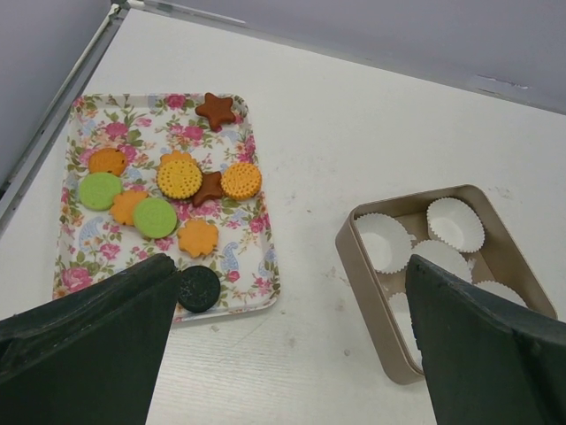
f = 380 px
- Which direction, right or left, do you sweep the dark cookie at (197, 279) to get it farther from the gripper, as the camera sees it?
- left
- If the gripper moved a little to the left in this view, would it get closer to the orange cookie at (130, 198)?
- yes
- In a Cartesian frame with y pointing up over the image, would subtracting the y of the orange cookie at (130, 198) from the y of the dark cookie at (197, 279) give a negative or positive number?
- negative
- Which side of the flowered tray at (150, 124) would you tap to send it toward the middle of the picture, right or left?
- left
